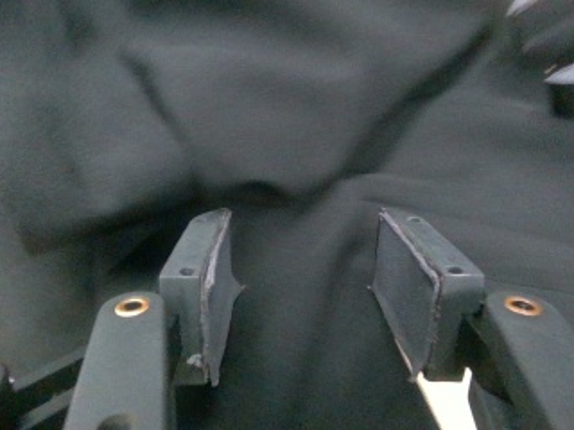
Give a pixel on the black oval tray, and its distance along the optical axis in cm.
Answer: I don't see any black oval tray in this image.
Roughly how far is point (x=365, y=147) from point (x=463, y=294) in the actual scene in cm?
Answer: Roughly 9.0 centimetres.
